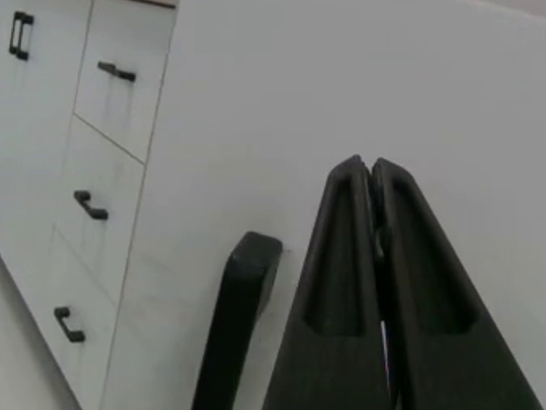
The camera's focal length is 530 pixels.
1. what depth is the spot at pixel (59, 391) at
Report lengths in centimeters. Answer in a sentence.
The distance between the lens and the spot at pixel (59, 391) is 111.3 centimeters.
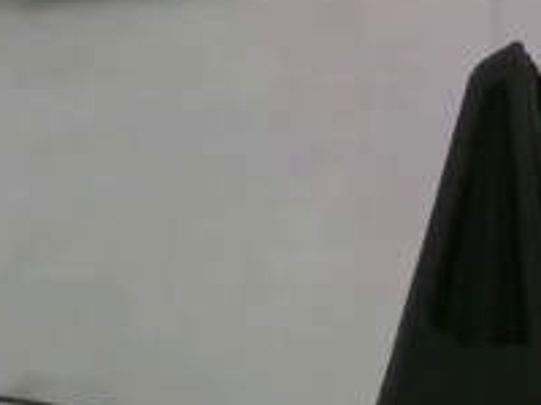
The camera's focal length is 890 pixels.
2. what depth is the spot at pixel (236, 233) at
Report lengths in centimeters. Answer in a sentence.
The distance between the lens and the spot at pixel (236, 233) is 81.3 centimeters.
